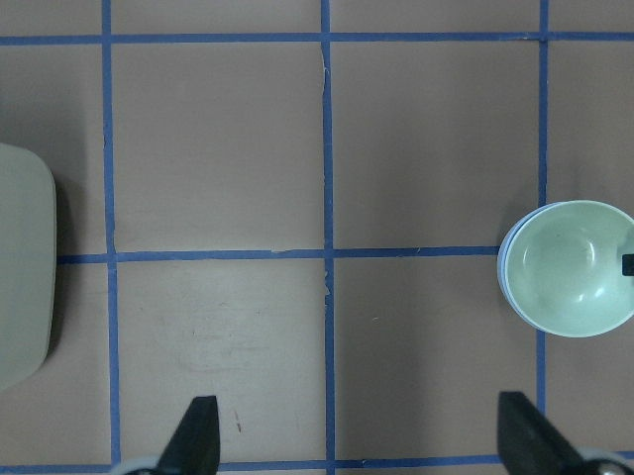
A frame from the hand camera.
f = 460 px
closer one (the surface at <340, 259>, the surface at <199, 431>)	surface at <199, 431>
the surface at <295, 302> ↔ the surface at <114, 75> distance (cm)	31.9
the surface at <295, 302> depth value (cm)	51.4
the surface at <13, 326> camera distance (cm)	42.5
